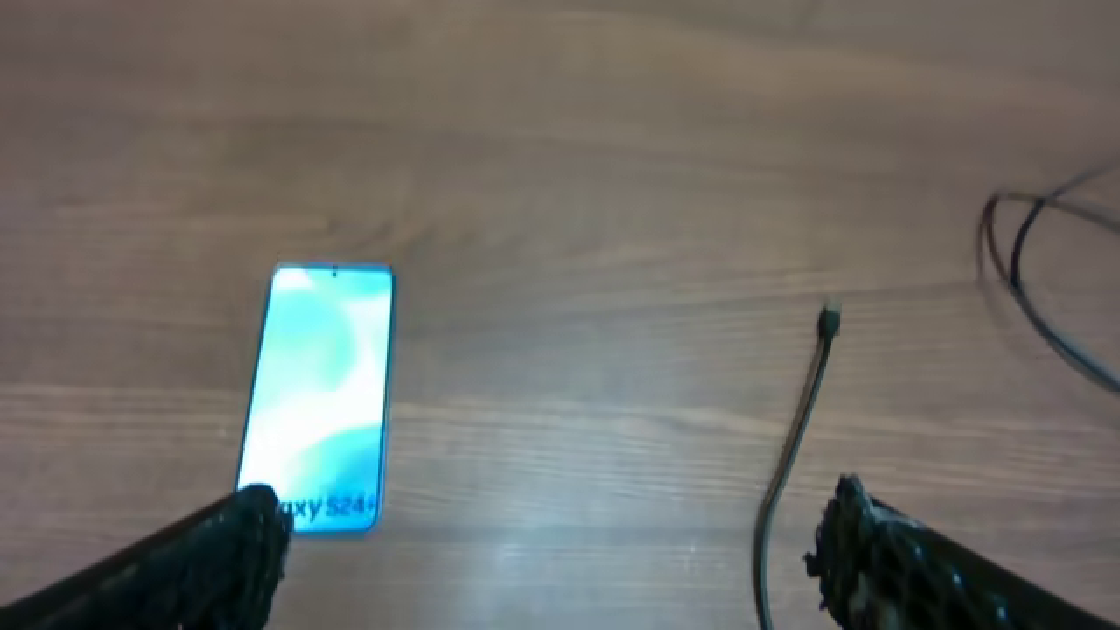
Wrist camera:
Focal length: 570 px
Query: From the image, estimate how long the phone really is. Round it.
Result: approximately 16 centimetres
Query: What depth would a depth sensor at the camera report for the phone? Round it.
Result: approximately 32 centimetres
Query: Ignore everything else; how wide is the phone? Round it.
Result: approximately 8 centimetres
